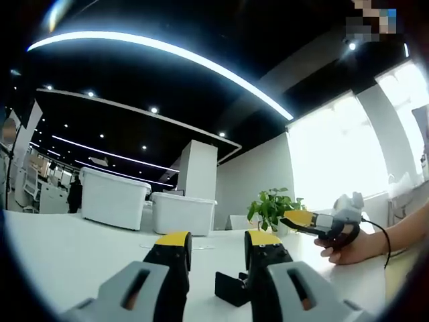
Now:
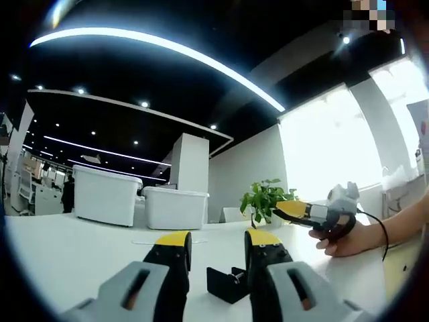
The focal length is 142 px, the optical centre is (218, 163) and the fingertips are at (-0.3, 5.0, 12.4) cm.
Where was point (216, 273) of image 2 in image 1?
[224, 277]
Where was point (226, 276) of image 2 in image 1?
[234, 280]
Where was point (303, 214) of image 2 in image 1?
[309, 223]
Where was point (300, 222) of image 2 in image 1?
[306, 230]
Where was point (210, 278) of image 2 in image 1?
[218, 282]
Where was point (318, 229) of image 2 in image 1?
[323, 237]
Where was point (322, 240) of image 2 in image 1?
[326, 248]
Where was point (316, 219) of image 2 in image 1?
[322, 228]
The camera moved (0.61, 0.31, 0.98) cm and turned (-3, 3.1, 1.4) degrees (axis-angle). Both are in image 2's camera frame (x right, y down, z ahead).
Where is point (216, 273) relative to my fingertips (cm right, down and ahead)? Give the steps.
Match in image 1: (224, 277)
Lens distortion: too large to triangulate
Depth ≈ 14.3 cm
Right of the camera ≈ -0.3 cm
Down from the camera ≈ 14.2 cm
Offset = (right, down, depth) − fingertips = (-0.3, 14.2, 14.3) − (-0.3, 5.0, 12.4) = (0.0, 9.2, 1.9) cm
Between the fingers? no
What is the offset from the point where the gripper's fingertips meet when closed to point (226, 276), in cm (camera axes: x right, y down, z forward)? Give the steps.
Match in image 1: (234, 280)
Lens distortion: too large to triangulate
Depth ≈ 13.3 cm
Right of the camera ≈ 1.0 cm
Down from the camera ≈ 13.7 cm
Offset = (right, down, depth) − fingertips = (1.0, 13.7, 13.3) − (-0.3, 5.0, 12.4) = (1.3, 8.7, 0.9) cm
Between the fingers? no
